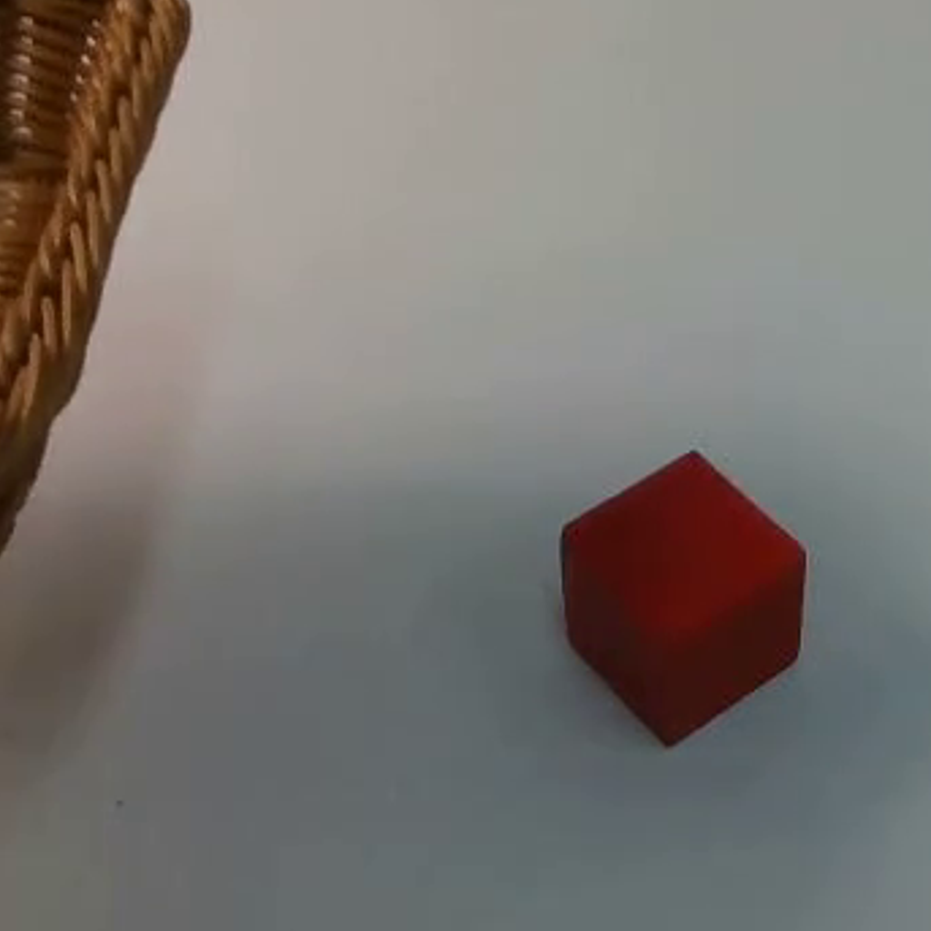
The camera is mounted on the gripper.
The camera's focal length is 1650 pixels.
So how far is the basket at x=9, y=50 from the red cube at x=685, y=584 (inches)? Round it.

9 inches

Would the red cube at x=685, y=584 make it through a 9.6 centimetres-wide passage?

yep

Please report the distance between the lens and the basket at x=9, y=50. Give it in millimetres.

465 millimetres

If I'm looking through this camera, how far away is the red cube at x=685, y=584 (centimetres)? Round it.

44 centimetres

